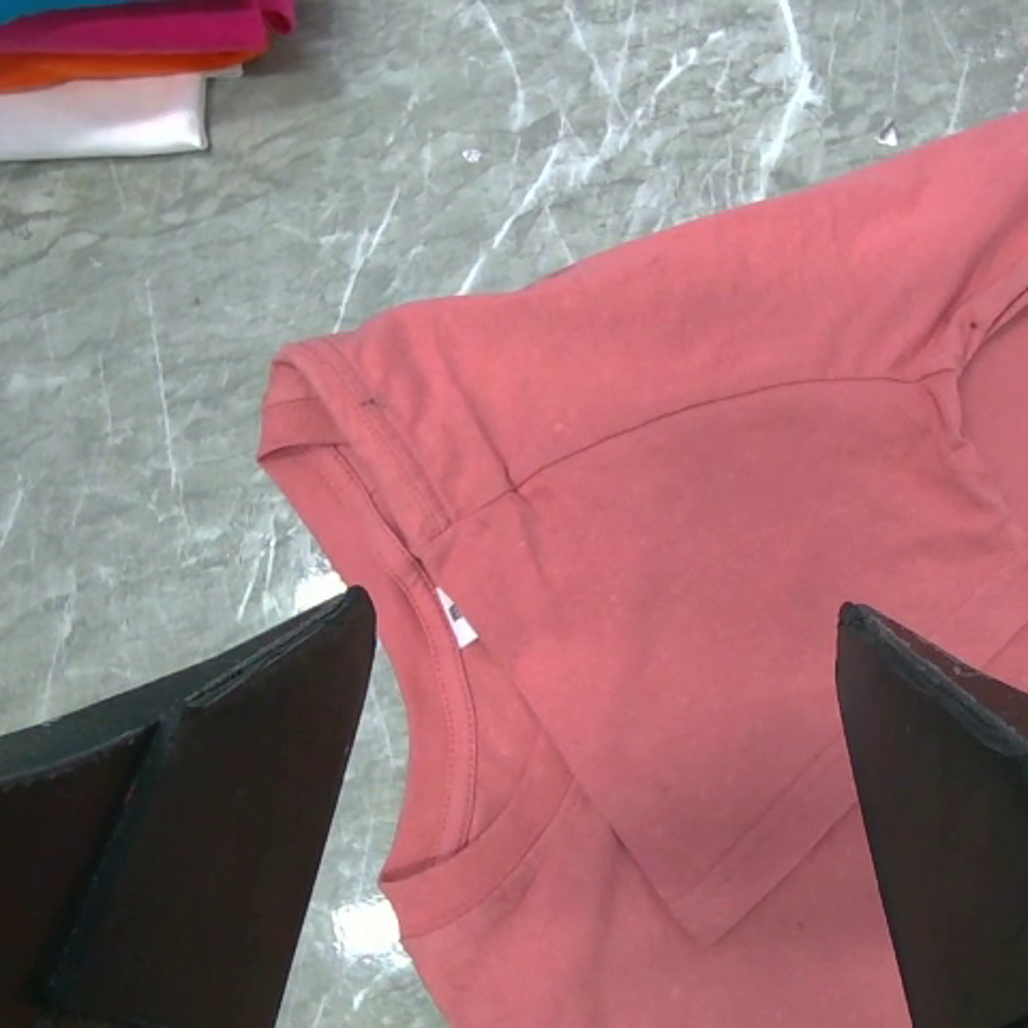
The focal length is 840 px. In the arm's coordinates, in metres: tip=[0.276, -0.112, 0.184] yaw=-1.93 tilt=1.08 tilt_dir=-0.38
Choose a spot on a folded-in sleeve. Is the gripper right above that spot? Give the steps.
Folded-in sleeve: pixel (810, 429)
Spot straight below the gripper: (603, 656)
Error right in the image ≈ 0.080 m
Error up in the image ≈ 0.089 m
Image right, in the arm's axes = (cos(yaw), sin(yaw)) = (cos(-1.93), sin(-1.93)) = (-0.352, -0.936)
Image up, in the arm's axes = (-sin(yaw), cos(yaw)) = (0.936, -0.352)
Move = error right × image right + error up × image up = 0.080 × (-0.352, -0.936) + 0.089 × (0.936, -0.352) = (0.055, -0.106) m
Target = tip + move = (0.276, -0.112) + (0.055, -0.106) = (0.331, -0.218) m
Length of the move = √(0.055² + (-0.106)²) = 0.119 m
Lined up (within 0.02 m)? 0.119 ≥ 0.02, so no
